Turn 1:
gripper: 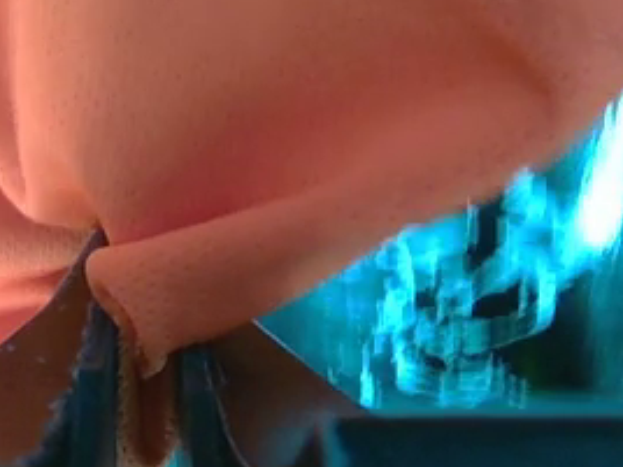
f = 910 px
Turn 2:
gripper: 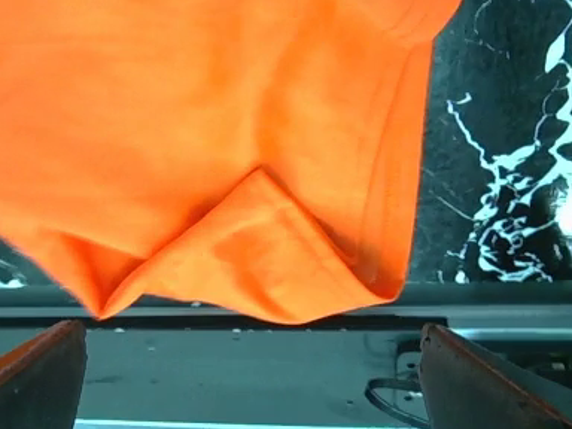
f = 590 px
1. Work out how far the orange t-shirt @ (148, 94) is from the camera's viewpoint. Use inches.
10.5 inches
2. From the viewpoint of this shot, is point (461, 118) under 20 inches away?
yep
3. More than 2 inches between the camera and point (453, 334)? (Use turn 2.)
yep
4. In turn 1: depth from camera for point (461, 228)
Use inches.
9.8 inches
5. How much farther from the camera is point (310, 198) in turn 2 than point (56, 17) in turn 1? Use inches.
6.8 inches
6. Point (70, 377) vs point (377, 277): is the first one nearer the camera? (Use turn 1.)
yep
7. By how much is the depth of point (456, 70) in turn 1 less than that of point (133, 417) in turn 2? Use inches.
13.3 inches
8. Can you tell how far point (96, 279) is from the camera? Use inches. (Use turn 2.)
13.0 inches
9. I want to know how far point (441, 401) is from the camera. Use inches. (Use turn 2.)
5.2 inches
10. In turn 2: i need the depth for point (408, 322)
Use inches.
14.9 inches
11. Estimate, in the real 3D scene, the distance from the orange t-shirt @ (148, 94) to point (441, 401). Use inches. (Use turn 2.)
7.5 inches
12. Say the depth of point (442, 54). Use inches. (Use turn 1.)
5.6 inches
